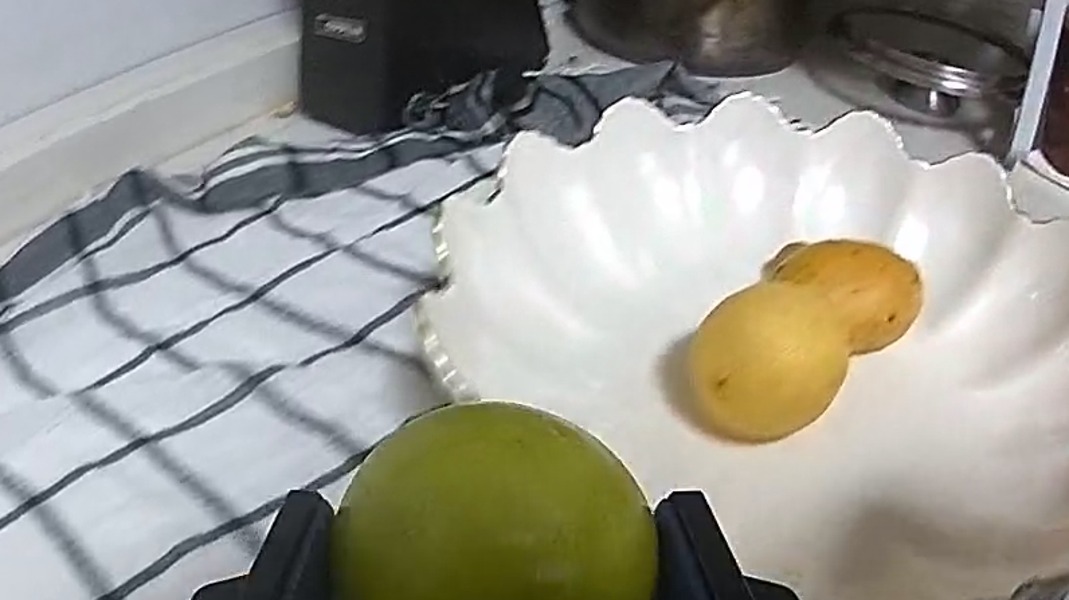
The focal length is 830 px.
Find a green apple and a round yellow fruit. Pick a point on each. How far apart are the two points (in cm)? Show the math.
Green apple: pixel (490, 541), depth ≈ 9.8 cm
Round yellow fruit: pixel (767, 353), depth ≈ 26.6 cm
Gap in the image plane ≈ 9.3 cm
Depth gap = 26.6 - 9.8 = 16.8 cm
Distance = √(gap in the image plane² + depth gap²) = √(9.3² + 16.8²) = 19.2 cm
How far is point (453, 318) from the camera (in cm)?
27.2
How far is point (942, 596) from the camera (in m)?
0.222
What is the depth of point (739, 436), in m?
0.298
